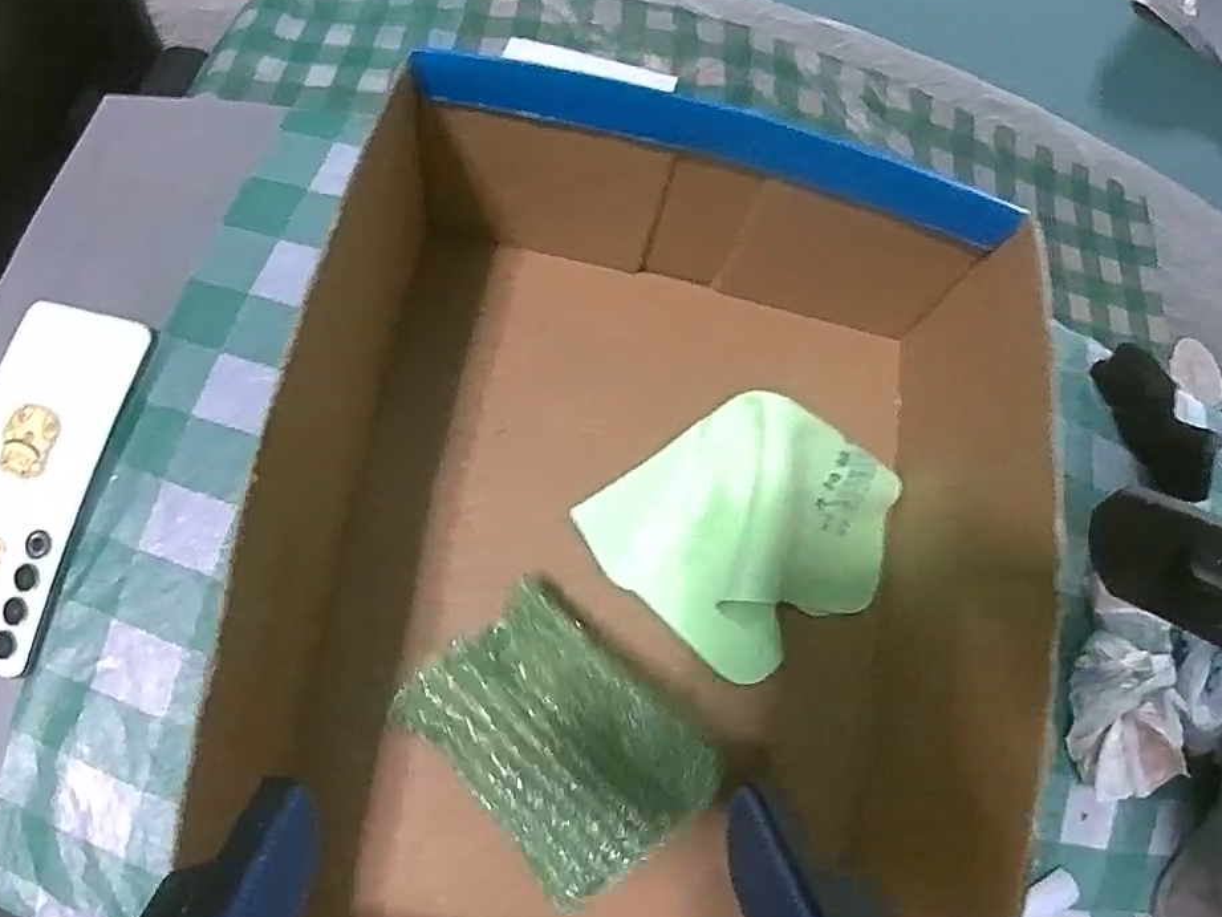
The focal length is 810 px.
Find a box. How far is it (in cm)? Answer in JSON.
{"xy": [555, 268], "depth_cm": 33.6}
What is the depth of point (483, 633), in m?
0.303
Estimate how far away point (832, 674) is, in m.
0.309
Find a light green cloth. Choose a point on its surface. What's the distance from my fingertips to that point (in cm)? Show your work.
Where the fingertips would meet: at (517, 790), depth ≈ 13.1 cm
Light green cloth: at (760, 507), depth ≈ 28.5 cm
Forward = object depth − fingertip depth = 28.5 − 13.1 = 15.4 cm
Right of the fingertips ≈ 8.8 cm
Down from the fingertips ≈ -6.0 cm
Distance = √(forward² + right² + down²) = √(15.4² + 8.8² + (-6.0)²) = 18.7 cm
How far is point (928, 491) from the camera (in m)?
0.290
